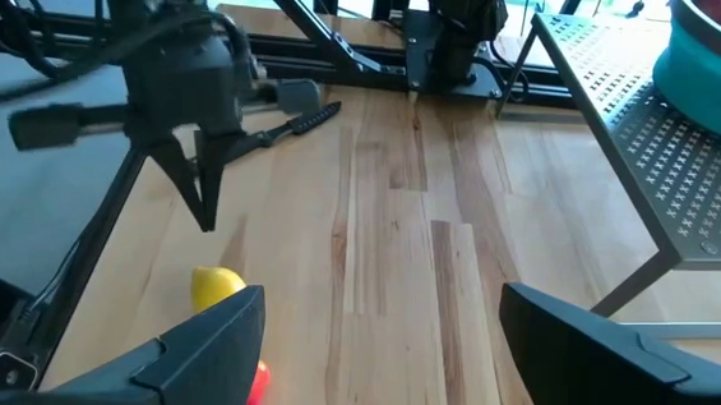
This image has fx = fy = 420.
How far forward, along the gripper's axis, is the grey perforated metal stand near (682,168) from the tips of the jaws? 22.3 cm
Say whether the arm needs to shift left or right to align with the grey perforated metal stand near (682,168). right
